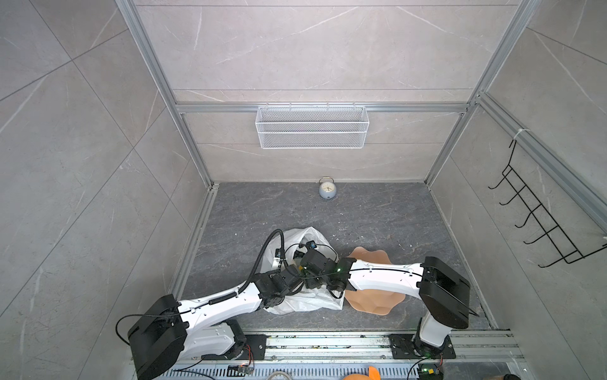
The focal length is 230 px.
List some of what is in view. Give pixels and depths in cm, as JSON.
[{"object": "aluminium base rail", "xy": [288, 356], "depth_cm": 74.5}]
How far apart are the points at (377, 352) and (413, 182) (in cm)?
84.6
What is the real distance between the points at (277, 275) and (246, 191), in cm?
64.7
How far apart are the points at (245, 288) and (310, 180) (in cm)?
75.4
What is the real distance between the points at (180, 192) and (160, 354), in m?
0.74
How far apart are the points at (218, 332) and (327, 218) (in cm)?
63.8
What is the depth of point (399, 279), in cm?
50.0
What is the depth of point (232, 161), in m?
1.17
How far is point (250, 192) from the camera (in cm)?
118.9
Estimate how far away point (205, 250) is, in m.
0.98
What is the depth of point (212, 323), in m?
0.49
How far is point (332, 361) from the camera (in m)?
0.73
